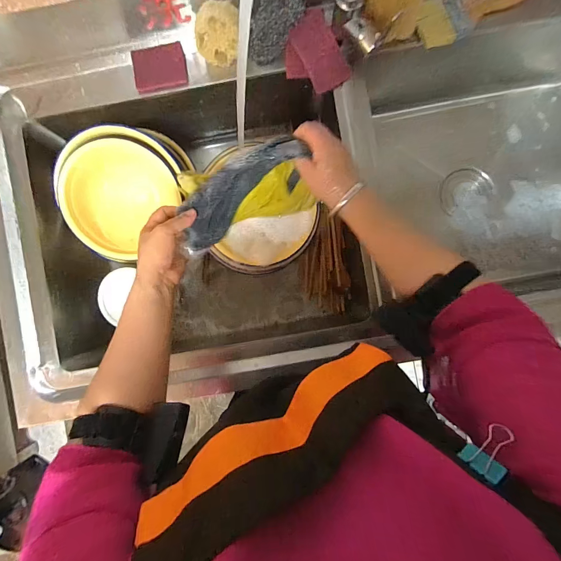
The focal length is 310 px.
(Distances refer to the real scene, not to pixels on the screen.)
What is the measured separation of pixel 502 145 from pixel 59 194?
2.878ft

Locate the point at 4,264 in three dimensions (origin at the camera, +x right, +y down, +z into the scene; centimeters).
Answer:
(-43.7, -2.6, 49.0)

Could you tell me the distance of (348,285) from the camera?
0.62 meters

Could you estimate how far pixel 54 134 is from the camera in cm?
52.5

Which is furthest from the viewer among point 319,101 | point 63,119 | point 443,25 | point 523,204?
point 523,204

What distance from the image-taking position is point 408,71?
0.58 metres

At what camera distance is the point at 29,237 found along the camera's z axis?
493 millimetres

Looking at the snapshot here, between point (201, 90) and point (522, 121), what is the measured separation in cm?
67.9

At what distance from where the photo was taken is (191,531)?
0.20 m

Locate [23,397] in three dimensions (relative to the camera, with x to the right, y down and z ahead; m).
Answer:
(-0.404, 0.184, 0.487)

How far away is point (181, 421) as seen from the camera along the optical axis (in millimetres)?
312

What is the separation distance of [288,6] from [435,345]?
0.49m

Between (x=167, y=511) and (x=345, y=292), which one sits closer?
(x=167, y=511)

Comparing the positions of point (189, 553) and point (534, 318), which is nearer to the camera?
point (189, 553)

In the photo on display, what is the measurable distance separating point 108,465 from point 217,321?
384mm

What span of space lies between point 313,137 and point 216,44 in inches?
9.06

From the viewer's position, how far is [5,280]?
19.17 inches

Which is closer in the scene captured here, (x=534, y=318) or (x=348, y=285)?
(x=534, y=318)

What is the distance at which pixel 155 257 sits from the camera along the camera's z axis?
0.36 m

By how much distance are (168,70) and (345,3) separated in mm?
279

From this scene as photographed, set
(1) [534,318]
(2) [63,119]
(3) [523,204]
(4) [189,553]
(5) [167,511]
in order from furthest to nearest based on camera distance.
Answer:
(3) [523,204] → (2) [63,119] → (1) [534,318] → (5) [167,511] → (4) [189,553]

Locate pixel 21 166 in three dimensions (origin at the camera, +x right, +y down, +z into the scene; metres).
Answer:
(-0.417, -0.184, 0.499)

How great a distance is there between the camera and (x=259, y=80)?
0.58 meters
